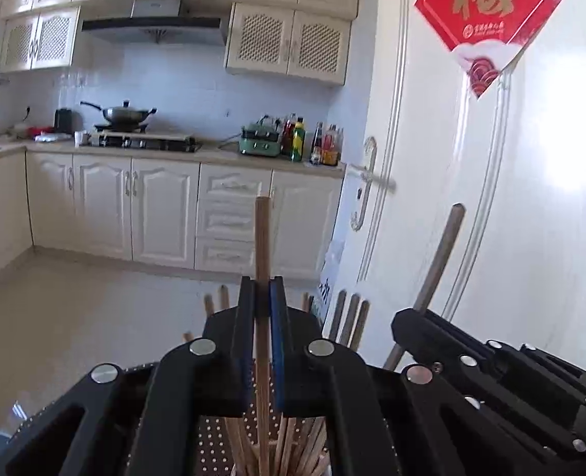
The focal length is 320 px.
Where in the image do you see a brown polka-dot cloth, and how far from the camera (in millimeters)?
[208, 454], 281 millimeters

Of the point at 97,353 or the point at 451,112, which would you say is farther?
the point at 97,353

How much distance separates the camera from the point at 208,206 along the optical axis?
5.637 feet

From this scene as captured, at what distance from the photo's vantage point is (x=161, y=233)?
68.58 inches

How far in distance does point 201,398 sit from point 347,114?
1.892m

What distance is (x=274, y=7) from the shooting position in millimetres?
1552

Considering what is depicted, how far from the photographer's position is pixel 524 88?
0.337m

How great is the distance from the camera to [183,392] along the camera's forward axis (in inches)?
2.56

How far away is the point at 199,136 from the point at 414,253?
1.831 metres

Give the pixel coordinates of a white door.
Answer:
(541, 197)

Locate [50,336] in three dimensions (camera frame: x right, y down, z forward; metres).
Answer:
(-1.106, 0.500, 1.111)

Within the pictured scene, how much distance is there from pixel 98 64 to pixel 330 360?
2.489 metres

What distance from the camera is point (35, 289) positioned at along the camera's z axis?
135.5cm

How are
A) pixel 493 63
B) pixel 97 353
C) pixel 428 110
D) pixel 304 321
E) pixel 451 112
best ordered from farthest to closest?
pixel 97 353 > pixel 428 110 > pixel 451 112 > pixel 493 63 > pixel 304 321

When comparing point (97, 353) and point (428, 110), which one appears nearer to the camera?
point (428, 110)

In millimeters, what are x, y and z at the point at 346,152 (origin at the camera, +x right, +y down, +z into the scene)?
(311, -486, 1769)

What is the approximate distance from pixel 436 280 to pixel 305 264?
5.928ft

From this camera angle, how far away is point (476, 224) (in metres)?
0.455

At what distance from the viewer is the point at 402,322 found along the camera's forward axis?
0.143 m
